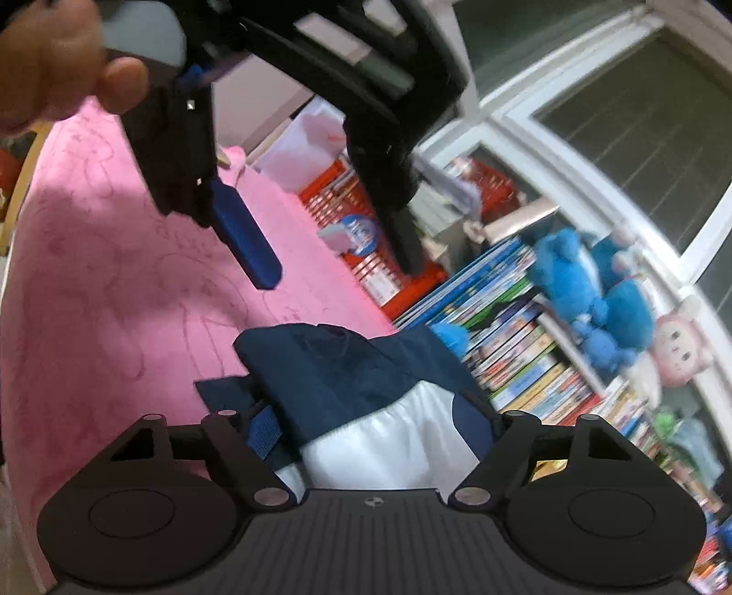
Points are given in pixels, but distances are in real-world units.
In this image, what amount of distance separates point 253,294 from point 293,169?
1.657ft

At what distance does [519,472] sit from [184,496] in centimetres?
6.8

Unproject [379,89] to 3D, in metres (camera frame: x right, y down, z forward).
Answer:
(0.002, -0.067, 0.086)

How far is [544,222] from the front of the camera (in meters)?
0.56

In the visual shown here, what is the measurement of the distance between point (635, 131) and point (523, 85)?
411 millimetres

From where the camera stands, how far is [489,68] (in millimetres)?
818

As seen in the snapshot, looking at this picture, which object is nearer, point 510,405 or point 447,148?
point 510,405

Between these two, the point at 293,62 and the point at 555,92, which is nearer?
the point at 293,62

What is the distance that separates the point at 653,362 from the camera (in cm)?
52.7

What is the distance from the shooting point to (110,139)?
184 mm

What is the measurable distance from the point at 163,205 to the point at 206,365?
0.08 m

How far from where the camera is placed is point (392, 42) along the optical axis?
0.07 metres

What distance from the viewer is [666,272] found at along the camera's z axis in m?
0.57

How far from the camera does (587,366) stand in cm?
51.8

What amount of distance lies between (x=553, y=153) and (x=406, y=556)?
94.9cm

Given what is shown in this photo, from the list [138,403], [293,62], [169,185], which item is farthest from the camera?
[169,185]

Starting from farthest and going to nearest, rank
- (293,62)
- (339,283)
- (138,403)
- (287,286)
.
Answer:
1. (339,283)
2. (287,286)
3. (138,403)
4. (293,62)

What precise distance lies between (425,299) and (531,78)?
2.633ft

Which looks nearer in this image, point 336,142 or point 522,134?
point 336,142

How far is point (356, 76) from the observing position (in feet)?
0.28

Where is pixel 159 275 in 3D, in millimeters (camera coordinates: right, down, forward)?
(-116, -23, 160)

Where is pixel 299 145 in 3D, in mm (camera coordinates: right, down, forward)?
(-146, -342, 614)

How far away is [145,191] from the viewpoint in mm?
195
